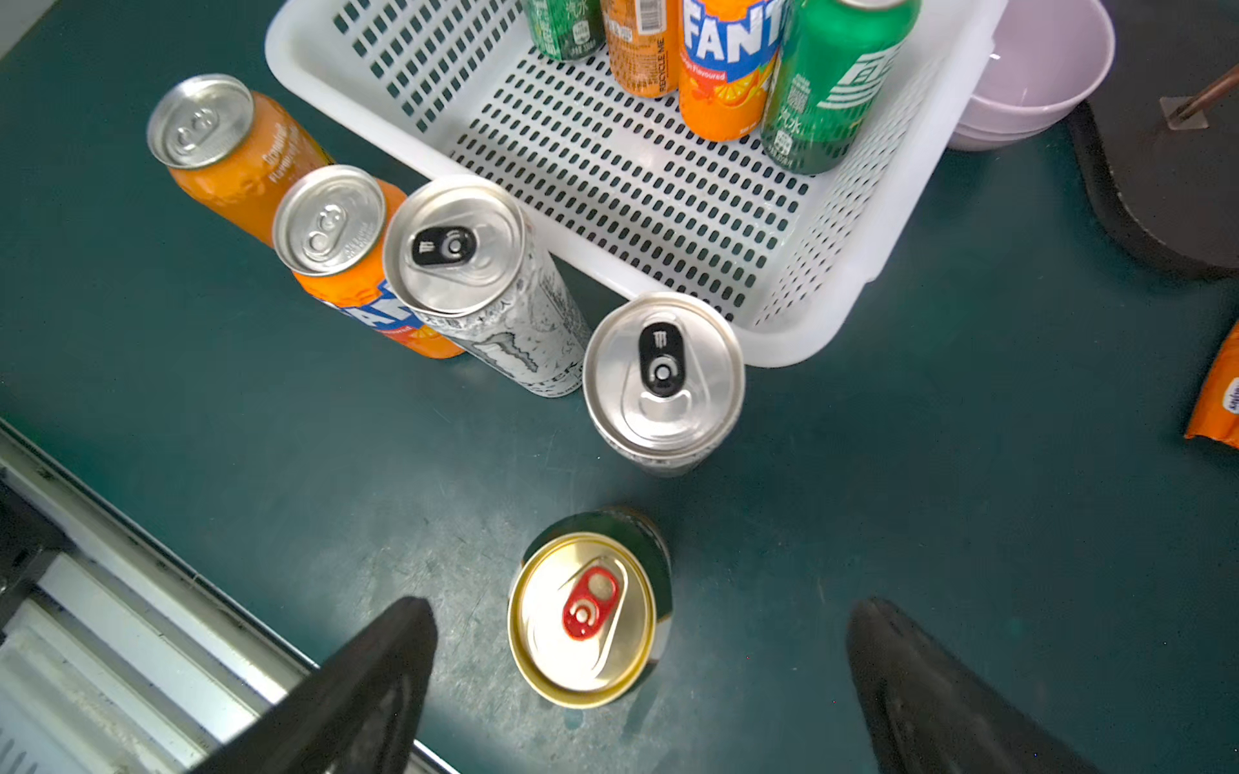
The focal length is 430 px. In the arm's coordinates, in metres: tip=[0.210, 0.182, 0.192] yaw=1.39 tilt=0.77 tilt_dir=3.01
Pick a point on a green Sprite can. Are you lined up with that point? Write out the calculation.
Green Sprite can: pixel (845, 36)
Going straight down, the gripper lands at: (641, 585)
Error right in the image ≈ 0.104 m
Error up in the image ≈ 0.243 m
Image right, in the arm's axes = (cos(yaw), sin(yaw)) = (cos(1.39), sin(1.39)) = (0.180, 0.984)
Image up, in the arm's axes = (-sin(yaw), cos(yaw)) = (-0.984, 0.180)
Move = error right × image right + error up × image up = 0.104 × (0.180, 0.984) + 0.243 × (-0.984, 0.180) = (-0.220, 0.146) m
New position = tip + move = (0.210, 0.182) + (-0.220, 0.146) = (-0.010, 0.328) m
Length of the move = √((-0.220)² + 0.146²) = 0.264 m
Lined up (within 0.02 m)? 0.264 ≥ 0.02, so no
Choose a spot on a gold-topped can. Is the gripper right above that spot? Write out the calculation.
Gold-topped can: pixel (591, 589)
Going straight down, the gripper lands at: (641, 585)
Error right in the image ≈ -0.019 m
Error up in the image ≈ -0.002 m
Image right, in the arm's axes = (cos(yaw), sin(yaw)) = (cos(1.39), sin(1.39)) = (0.180, 0.984)
Image up, in the arm's axes = (-sin(yaw), cos(yaw)) = (-0.984, 0.180)
Move = error right × image right + error up × image up = -0.019 × (0.180, 0.984) + (-0.002) × (-0.984, 0.180) = (-0.001, -0.019) m
New position = tip + move = (0.210, 0.182) + (-0.001, -0.019) = (0.209, 0.163) m
Length of the move = √((-0.001)² + (-0.019)²) = 0.019 m
Lined up (within 0.02 m)? 0.019 < 0.02, so yes
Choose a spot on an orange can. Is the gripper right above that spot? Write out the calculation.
Orange can: pixel (234, 149)
Going straight down, the gripper lands at: (641, 585)
Error right in the image ≈ -0.202 m
Error up in the image ≈ 0.184 m
Image right, in the arm's axes = (cos(yaw), sin(yaw)) = (cos(1.39), sin(1.39)) = (0.180, 0.984)
Image up, in the arm's axes = (-sin(yaw), cos(yaw)) = (-0.984, 0.180)
Move = error right × image right + error up × image up = -0.202 × (0.180, 0.984) + 0.184 × (-0.984, 0.180) = (-0.217, -0.166) m
New position = tip + move = (0.210, 0.182) + (-0.217, -0.166) = (-0.007, 0.016) m
Length of the move = √((-0.217)² + (-0.166)²) = 0.273 m
Lined up (within 0.02 m)? 0.273 ≥ 0.02, so no
